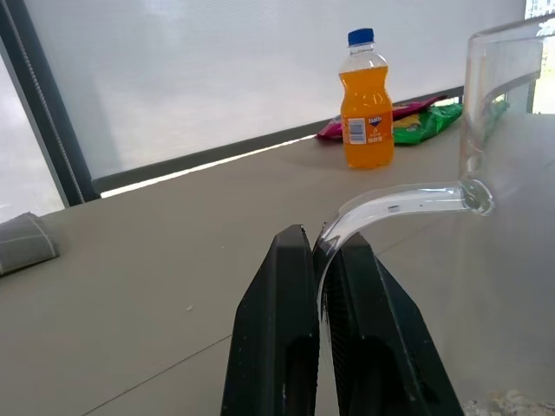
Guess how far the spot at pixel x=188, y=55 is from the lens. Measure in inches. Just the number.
26.2
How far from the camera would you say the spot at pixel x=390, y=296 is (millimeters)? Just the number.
67
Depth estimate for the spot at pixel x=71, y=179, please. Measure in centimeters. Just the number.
62.5
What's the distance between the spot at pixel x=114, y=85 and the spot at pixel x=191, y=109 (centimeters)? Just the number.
14.4
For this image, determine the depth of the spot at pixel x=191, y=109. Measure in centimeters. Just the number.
69.0
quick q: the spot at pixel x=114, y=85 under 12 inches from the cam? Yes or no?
No
